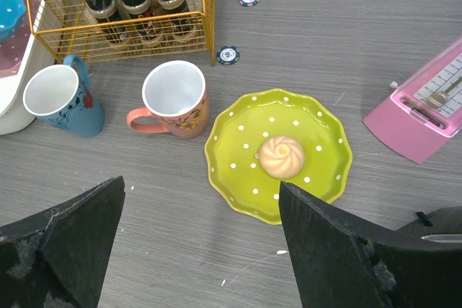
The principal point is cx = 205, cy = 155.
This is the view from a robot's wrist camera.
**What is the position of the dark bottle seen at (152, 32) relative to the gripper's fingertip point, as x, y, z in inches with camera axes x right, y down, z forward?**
[-3.2, -8.2, 11.1]

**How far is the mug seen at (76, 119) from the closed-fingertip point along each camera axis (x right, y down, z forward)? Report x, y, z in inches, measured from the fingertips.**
[-7.1, -2.7, 9.5]

